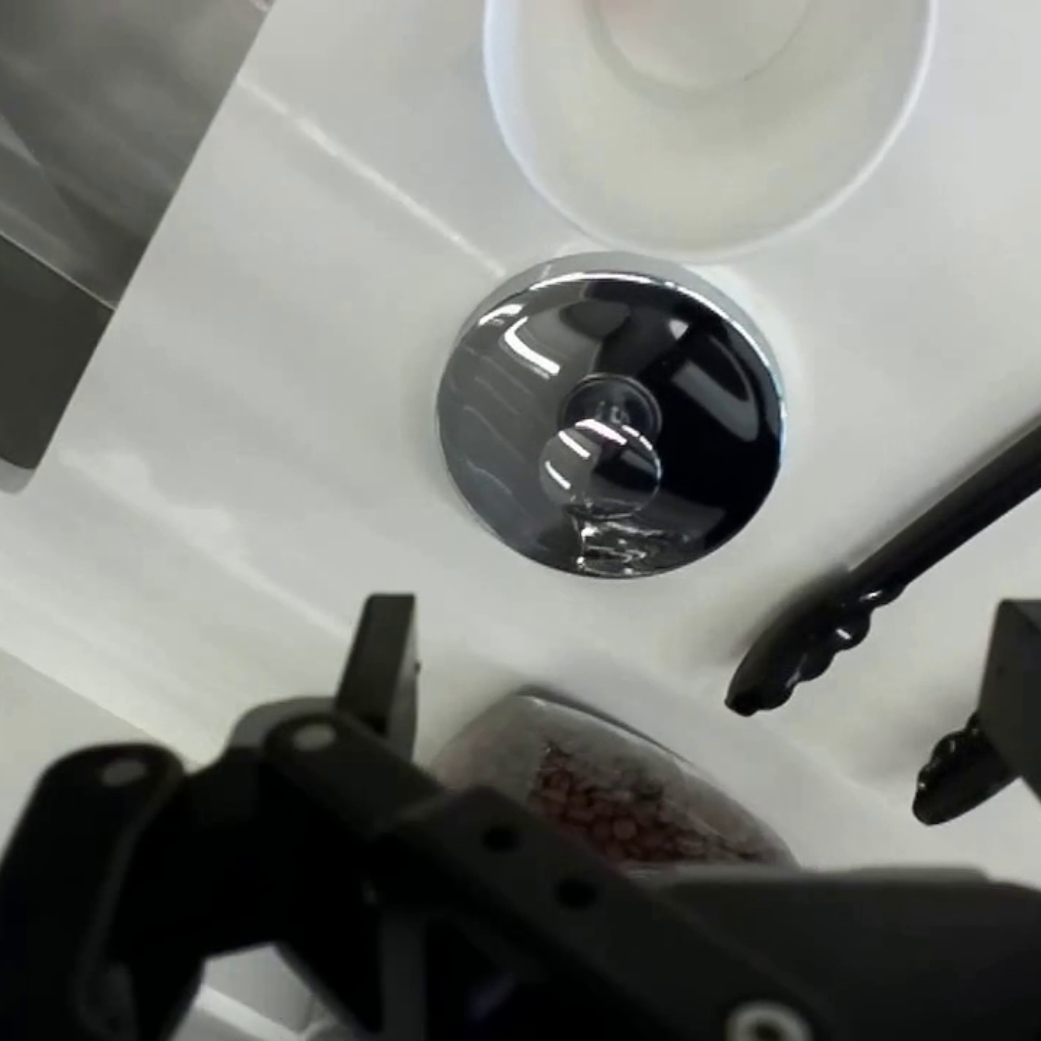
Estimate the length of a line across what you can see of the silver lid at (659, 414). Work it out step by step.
Real span ≈ 12.5 cm
Endpoints: (438, 414), (782, 414)
Apparent span = 782 − 438 = 344 px
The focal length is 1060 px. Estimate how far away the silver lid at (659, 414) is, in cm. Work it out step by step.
Distance = focal length × real span ÷ apparent span = 1060 × 12.5 ÷ 344 = 38.5 cm
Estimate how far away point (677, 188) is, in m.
0.253
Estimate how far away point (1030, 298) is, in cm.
34.8
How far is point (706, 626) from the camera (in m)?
0.451
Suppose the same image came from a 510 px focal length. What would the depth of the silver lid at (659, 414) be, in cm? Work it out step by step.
Distance = focal length × real span ÷ apparent span = 510 × 12.5 ÷ 344 = 18.5 cm
